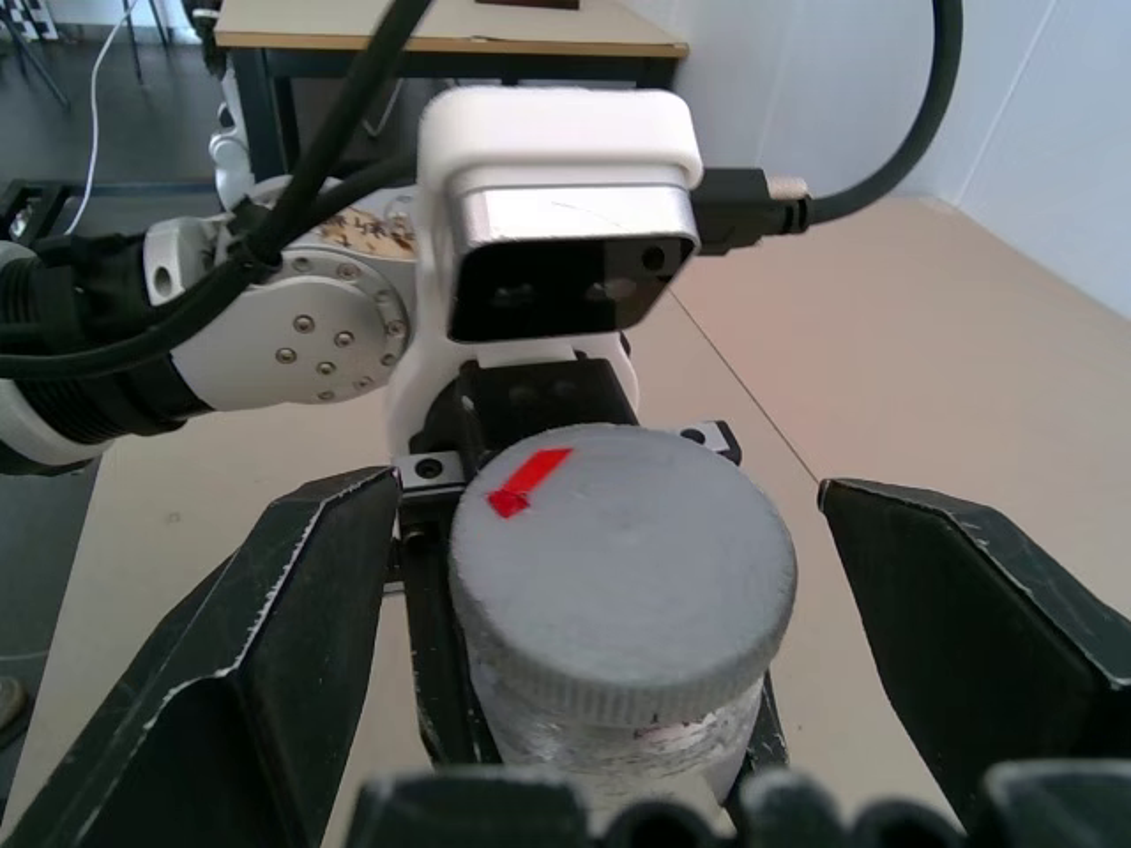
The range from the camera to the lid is 88 mm.
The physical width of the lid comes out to 44 mm.
